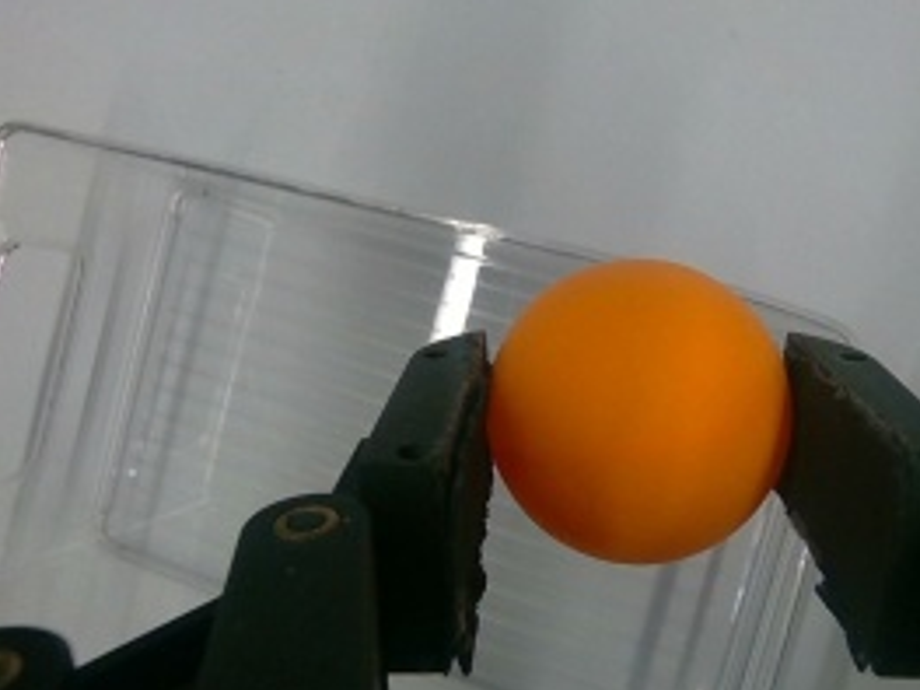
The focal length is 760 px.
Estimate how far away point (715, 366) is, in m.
0.081
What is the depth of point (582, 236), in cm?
27.0
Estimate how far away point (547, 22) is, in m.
0.272
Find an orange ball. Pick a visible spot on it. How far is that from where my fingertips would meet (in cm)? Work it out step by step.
Where the fingertips would meet: at (635, 397), depth ≈ 11.4 cm
Orange ball: at (638, 401), depth ≈ 7.8 cm
Ahead = object depth - fingertip depth = 7.8 - 11.4 = -3.6 cm
Right of the fingertips ≈ -0.3 cm
Down from the fingertips ≈ -0.2 cm
Straight-line distance = √(ahead² + right² + down²) = √((-3.6)² + (-0.3)² + (-0.2)²) = 3.6 cm
